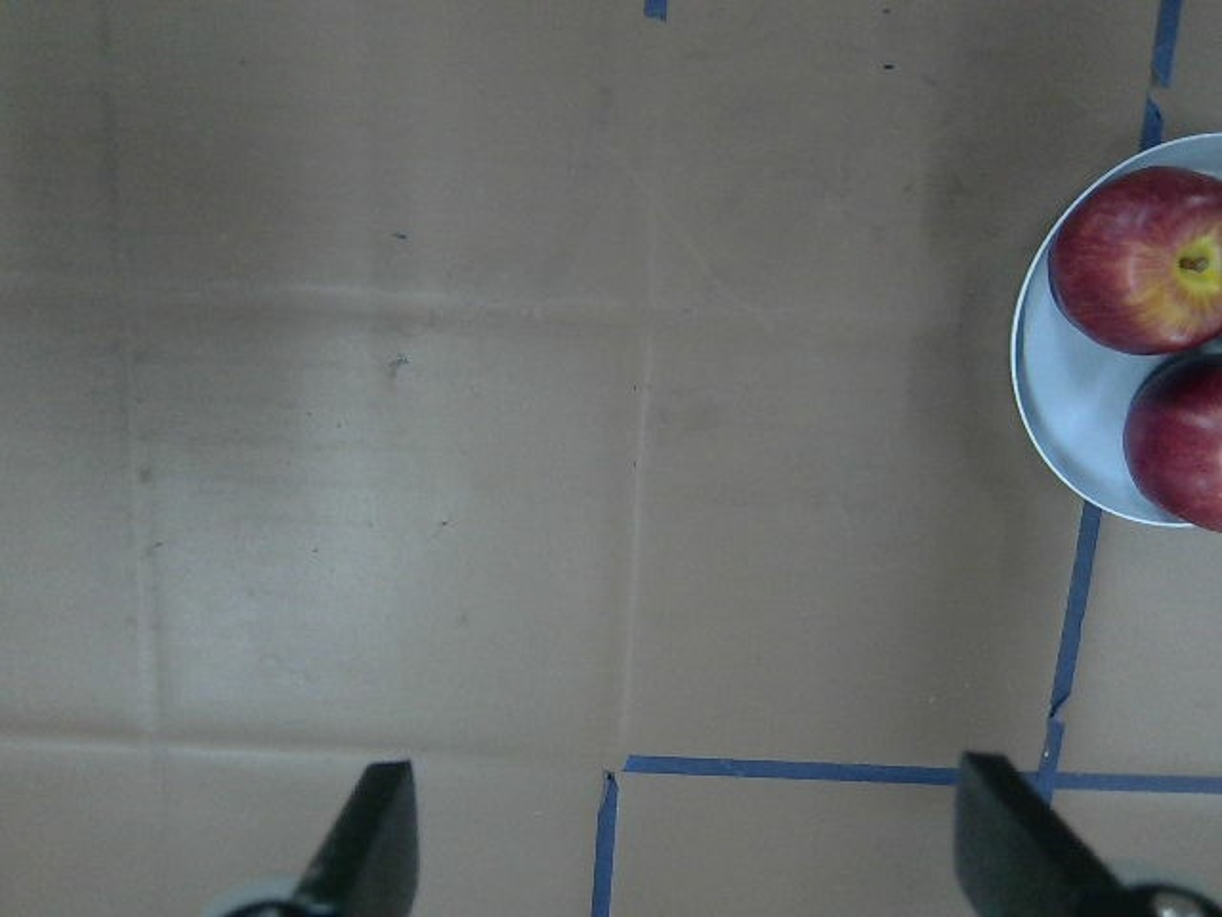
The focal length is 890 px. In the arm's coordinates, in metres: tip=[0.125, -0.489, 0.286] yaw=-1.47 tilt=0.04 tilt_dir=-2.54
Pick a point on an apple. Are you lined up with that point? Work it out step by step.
Apple: pixel (1135, 258)
Where the gripper would land: (633, 499)
Gap right in the picture ≈ 0.202 m
Gap up in the picture ≈ 0.107 m
Picture right, in the arm's axes = (cos(yaw), sin(yaw)) = (cos(-1.47), sin(-1.47)) = (0.101, -0.995)
Picture up, in the arm's axes = (-sin(yaw), cos(yaw)) = (0.995, 0.101)
Move = gap right × picture right + gap up × picture up = 0.202 × (0.101, -0.995) + 0.107 × (0.995, 0.101) = (0.127, -0.190) m
Goal = tip + move = (0.125, -0.489) + (0.127, -0.190) = (0.252, -0.679) m
Distance to move = √(0.127² + (-0.190)²) = 0.229 m
Lined up (within 0.02 m)? 0.229 ≥ 0.02, so no
